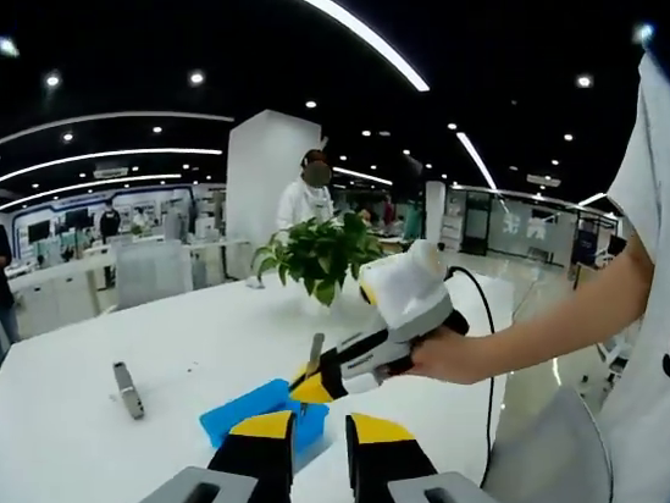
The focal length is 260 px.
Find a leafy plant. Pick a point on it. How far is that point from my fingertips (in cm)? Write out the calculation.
Where the fingertips would meet: at (330, 407), depth ≈ 11.6 cm
Leafy plant: at (319, 252), depth ≈ 70.2 cm
Ahead = object depth - fingertip depth = 70.2 - 11.6 = 58.6 cm
Right of the fingertips ≈ -1.5 cm
Down from the fingertips ≈ -15.4 cm
Straight-line distance = √(ahead² + right² + down²) = √(58.6² + (-1.5)² + (-15.4)²) = 60.6 cm
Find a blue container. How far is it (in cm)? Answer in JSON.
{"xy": [267, 398], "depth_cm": 41.6}
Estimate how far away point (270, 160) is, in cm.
264.3
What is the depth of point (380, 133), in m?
3.628
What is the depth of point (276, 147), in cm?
263.0
